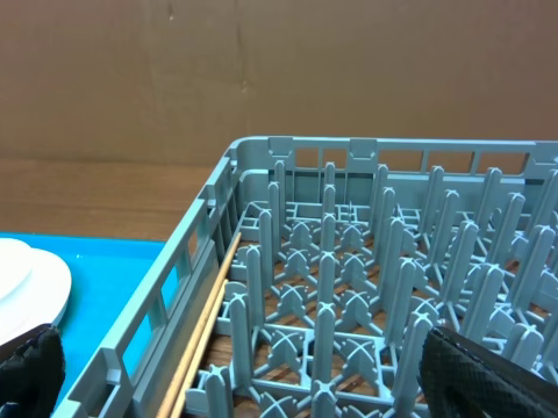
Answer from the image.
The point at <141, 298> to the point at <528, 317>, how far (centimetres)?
30 cm.
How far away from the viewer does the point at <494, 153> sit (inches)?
18 in.
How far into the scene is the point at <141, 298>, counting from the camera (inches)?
8 in.
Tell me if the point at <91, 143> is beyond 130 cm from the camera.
No.
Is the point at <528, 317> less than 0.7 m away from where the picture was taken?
Yes.
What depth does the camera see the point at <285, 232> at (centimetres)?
43 cm.
